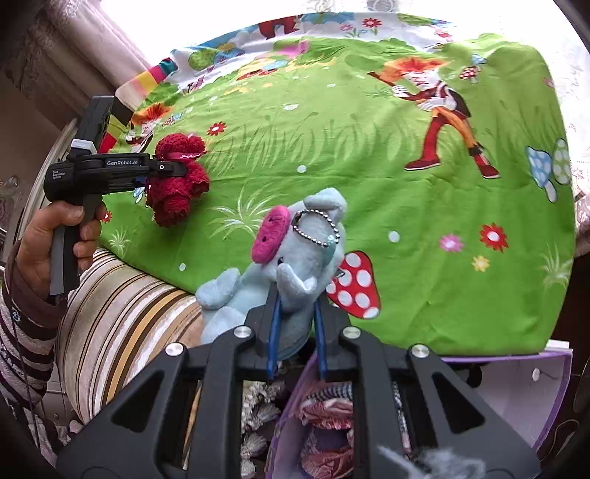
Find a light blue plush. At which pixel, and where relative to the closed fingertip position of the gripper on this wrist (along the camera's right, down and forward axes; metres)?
(295, 258), offset (-0.003, -0.022, -0.018)

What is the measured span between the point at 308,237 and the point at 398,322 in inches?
4.38

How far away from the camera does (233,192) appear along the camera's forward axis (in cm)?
25.8

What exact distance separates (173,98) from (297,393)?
0.65 meters

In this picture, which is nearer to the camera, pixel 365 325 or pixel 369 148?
pixel 365 325

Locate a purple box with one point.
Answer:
(508,397)

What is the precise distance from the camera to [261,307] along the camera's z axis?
3.87 inches

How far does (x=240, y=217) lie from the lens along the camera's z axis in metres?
0.24

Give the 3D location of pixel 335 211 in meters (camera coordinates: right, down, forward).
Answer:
(0.019, -0.009, 0.116)

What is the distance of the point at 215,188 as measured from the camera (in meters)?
0.27

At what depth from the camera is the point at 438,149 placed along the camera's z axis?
202 millimetres

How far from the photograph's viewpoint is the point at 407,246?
0.18m

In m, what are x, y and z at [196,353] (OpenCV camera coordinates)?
(-0.038, 0.046, 0.068)

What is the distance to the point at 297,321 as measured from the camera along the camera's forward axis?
4.14 inches

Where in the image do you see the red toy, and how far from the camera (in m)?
(177, 184), 0.235 m

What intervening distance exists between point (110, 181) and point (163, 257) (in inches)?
4.82

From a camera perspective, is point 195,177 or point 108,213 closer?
point 195,177

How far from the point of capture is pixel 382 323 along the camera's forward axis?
0.16 metres

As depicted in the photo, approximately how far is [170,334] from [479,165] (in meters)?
0.36

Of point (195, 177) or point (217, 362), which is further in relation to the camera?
point (195, 177)
